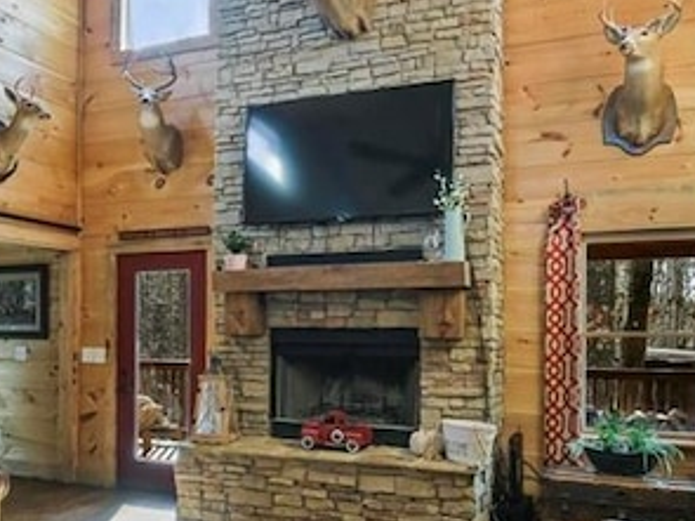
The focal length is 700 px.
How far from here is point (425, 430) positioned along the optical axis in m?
4.25

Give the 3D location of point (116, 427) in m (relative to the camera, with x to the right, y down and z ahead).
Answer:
(-2.00, 1.45, 5.77)

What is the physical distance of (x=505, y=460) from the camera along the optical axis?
442cm

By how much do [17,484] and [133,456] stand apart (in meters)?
1.10

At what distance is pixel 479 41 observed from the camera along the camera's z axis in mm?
4477

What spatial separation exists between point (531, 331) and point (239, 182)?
2.23m

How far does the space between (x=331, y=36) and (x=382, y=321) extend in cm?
195

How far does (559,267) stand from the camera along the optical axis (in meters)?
4.50

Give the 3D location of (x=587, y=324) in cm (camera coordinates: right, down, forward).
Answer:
(154, 43, 459)

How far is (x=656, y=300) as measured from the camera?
4.54 meters

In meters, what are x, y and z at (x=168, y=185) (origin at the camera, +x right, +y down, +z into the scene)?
(-1.50, -0.61, 5.78)

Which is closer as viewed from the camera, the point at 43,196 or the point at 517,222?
the point at 517,222

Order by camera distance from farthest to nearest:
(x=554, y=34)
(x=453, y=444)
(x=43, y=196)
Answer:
(x=43, y=196) → (x=554, y=34) → (x=453, y=444)

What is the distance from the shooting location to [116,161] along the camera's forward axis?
6019 millimetres

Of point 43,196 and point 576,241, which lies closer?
point 576,241

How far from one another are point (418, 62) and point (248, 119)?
1222mm

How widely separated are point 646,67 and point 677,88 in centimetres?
34

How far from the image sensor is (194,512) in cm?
434

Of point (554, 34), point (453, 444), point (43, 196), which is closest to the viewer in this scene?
point (453, 444)

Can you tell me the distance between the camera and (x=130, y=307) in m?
5.91

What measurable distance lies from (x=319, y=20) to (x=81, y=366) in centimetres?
350

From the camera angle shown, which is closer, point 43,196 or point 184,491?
point 184,491

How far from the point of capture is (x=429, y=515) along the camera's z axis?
3.86 meters
